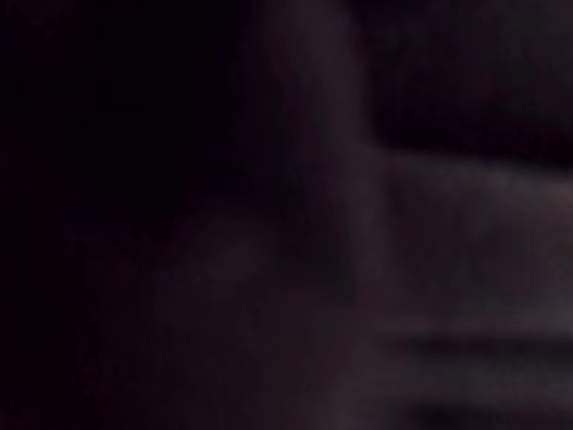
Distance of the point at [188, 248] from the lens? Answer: approximately 6.6 cm
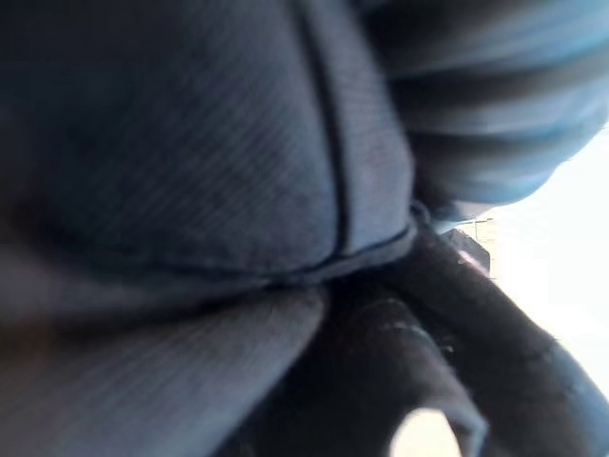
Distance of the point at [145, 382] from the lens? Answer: approximately 3.6 cm
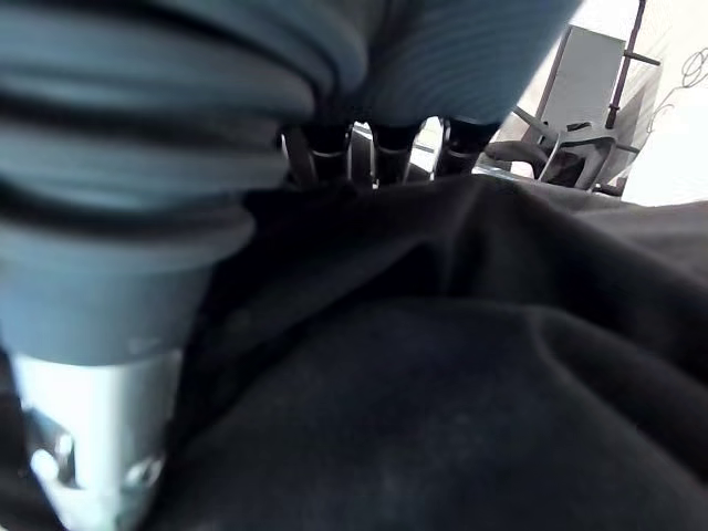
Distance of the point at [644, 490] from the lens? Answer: approximately 6.3 cm
